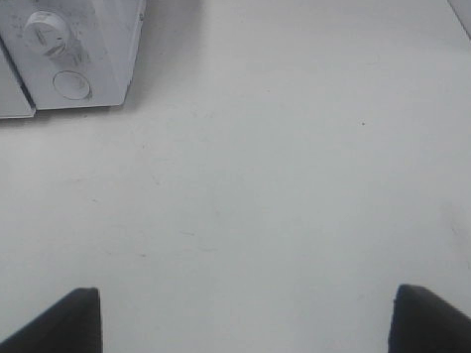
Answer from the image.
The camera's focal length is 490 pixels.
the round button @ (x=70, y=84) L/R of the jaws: Left
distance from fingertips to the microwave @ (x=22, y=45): 43.8 cm
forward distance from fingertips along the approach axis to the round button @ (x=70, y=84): 41.0 cm
